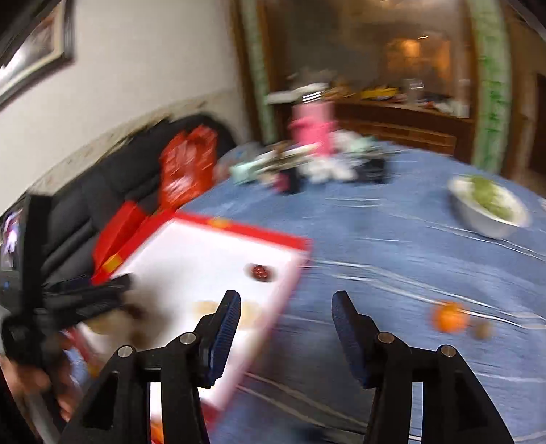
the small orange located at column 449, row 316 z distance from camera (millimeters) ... 142
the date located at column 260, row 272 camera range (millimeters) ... 240
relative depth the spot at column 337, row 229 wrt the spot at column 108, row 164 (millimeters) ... -603
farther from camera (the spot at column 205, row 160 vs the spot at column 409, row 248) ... spot at column 205, row 160
